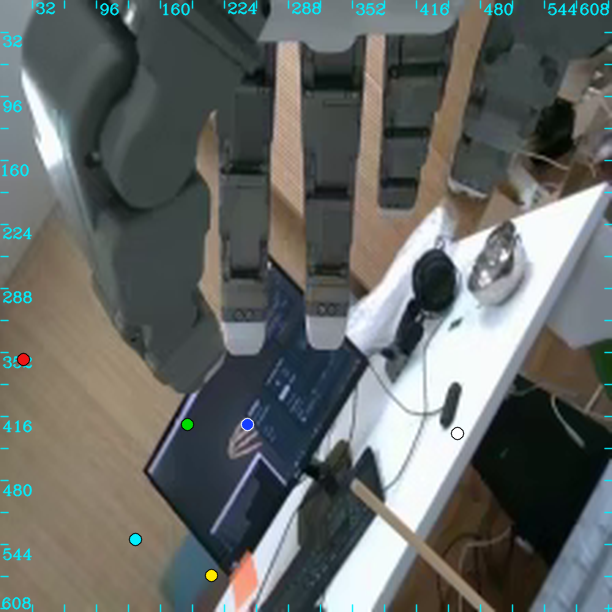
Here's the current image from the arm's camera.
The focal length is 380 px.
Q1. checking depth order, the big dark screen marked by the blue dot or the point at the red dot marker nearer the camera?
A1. The big dark screen marked by the blue dot

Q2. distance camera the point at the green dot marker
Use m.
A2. 0.95 metres

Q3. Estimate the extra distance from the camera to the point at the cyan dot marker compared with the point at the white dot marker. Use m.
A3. 1.93 metres

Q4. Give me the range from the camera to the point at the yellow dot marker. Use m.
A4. 2.21 metres

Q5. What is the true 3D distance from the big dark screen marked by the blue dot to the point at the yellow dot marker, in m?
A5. 1.67 metres

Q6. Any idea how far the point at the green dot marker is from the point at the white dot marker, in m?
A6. 0.66 metres

